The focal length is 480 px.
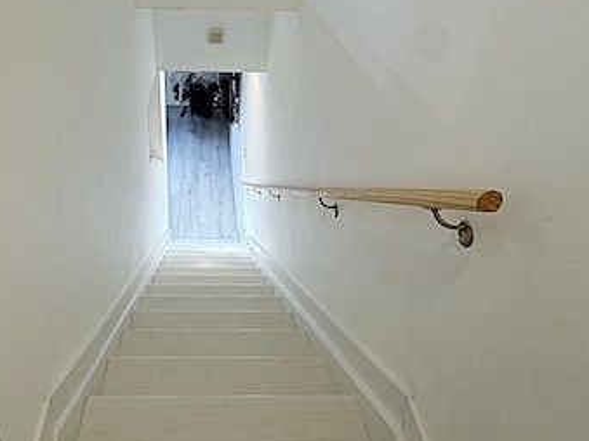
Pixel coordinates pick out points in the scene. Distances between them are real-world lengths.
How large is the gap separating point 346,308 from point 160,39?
2.54 meters

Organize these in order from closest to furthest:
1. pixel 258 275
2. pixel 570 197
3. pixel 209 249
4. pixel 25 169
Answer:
pixel 570 197 < pixel 25 169 < pixel 258 275 < pixel 209 249

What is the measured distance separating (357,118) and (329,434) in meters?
0.95

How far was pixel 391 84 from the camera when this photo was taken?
4.37ft

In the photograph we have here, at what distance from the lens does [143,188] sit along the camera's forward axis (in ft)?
9.79

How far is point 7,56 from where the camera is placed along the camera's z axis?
0.77 metres

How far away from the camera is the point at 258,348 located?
2.00 metres

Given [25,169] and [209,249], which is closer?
[25,169]

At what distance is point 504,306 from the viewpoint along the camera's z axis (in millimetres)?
937

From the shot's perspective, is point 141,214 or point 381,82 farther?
point 141,214

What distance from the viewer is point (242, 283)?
3.26 meters

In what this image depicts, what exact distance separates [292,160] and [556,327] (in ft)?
6.98

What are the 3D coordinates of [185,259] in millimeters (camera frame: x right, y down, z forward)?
(-934, 311, 3967)

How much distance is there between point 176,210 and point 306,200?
3.49 metres

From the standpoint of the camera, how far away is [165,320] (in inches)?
90.0

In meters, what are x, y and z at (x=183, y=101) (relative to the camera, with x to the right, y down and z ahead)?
(-1.76, -1.87, 7.12)

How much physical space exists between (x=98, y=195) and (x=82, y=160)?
0.92 feet

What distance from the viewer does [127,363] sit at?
168 centimetres

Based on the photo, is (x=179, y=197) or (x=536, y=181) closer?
(x=536, y=181)

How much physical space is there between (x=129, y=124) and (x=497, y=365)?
6.57 ft

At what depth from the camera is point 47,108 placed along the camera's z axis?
103cm

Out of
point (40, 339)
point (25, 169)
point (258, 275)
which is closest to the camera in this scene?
point (25, 169)

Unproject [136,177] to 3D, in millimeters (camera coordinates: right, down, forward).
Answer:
(-934, -250, 2676)
